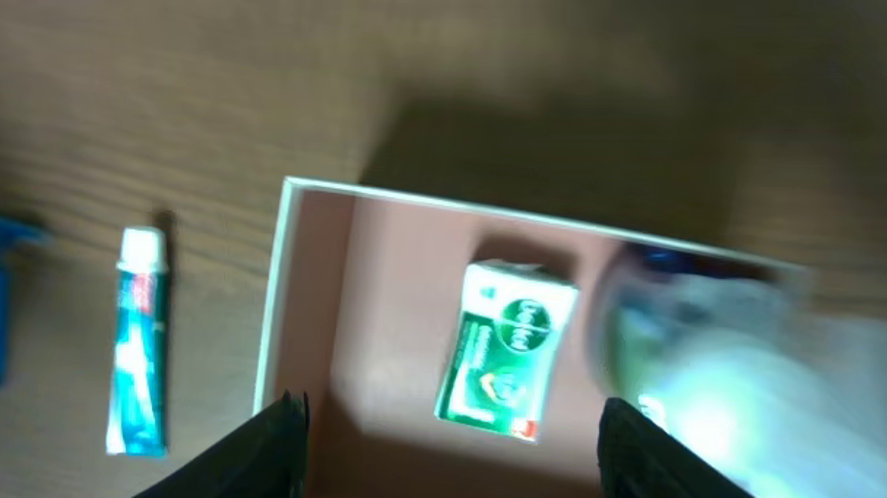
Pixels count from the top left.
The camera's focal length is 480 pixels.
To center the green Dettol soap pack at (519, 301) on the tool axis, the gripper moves 3.3 cm to the right and 4.6 cm down.
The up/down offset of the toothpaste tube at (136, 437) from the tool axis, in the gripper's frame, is 14.8 cm down.
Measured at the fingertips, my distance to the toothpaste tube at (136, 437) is 28.4 cm.
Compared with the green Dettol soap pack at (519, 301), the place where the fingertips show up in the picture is lower.
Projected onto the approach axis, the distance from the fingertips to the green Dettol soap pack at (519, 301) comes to 13.7 cm.
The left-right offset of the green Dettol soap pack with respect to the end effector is 3.3 cm to the right.
